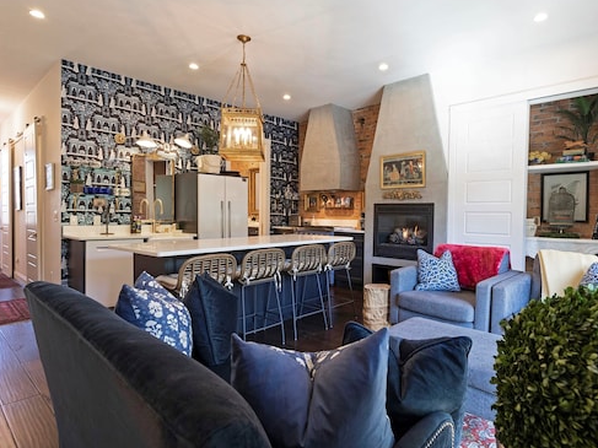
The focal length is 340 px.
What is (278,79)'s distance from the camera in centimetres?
496

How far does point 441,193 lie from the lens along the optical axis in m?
4.60

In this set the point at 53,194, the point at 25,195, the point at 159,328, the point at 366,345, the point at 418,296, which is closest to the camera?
the point at 366,345

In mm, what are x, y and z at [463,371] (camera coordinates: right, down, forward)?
(489, 435, 991)

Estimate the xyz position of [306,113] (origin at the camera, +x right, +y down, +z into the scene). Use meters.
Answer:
(0.17, -2.17, 6.72)

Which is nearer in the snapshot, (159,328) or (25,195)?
(159,328)

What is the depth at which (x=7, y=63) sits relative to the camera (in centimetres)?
464

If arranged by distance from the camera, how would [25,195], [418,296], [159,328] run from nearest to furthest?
1. [159,328]
2. [418,296]
3. [25,195]

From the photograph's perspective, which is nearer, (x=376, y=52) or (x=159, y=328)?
(x=159, y=328)

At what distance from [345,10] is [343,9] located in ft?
0.11

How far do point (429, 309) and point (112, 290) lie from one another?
12.2 feet

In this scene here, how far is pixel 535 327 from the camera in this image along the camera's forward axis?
638mm

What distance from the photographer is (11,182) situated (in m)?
6.83

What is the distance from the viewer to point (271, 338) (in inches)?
134

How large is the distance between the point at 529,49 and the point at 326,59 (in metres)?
2.41

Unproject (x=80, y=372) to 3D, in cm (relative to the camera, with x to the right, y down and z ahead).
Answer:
(-57, 39, 97)

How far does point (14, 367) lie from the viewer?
2.92 metres

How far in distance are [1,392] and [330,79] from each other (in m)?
4.74

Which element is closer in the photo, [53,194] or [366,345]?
[366,345]

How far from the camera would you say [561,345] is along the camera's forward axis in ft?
1.87

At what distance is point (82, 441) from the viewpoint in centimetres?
115

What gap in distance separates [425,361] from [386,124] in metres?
4.75

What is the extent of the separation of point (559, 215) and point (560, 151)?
2.81 ft
